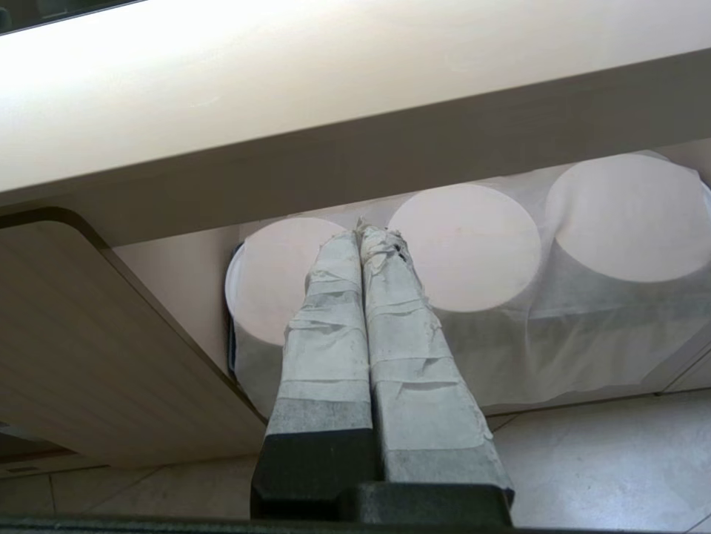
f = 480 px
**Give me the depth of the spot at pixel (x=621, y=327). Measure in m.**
Approximately 0.759 meters.

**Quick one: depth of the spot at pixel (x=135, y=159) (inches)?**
It's roughly 14.1 inches from the lens.

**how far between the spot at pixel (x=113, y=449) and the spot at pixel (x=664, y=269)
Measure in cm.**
Roughly 105.0 centimeters in a straight line.

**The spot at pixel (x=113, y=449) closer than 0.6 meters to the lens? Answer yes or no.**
no

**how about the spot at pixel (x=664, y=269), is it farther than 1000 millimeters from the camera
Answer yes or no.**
no

